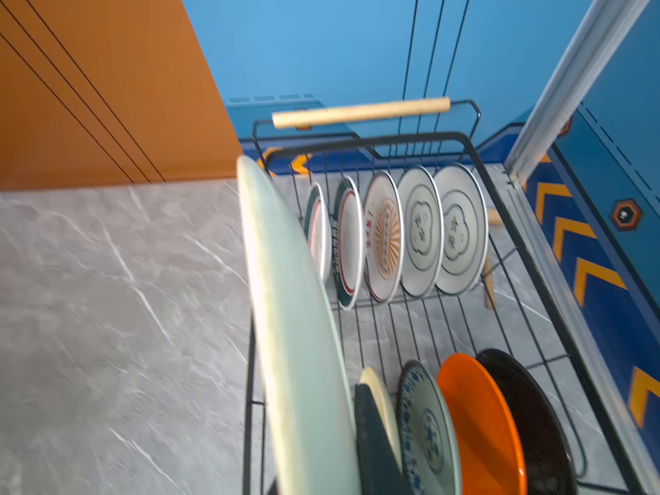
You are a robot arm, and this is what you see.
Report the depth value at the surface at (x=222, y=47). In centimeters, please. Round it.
43 cm

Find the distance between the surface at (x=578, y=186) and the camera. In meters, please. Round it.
0.45 m

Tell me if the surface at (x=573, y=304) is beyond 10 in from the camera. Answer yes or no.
yes

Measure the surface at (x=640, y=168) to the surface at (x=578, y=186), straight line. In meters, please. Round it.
0.10 m

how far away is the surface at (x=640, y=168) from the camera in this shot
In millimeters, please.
351 mm

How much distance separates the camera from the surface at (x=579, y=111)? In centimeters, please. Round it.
44 cm

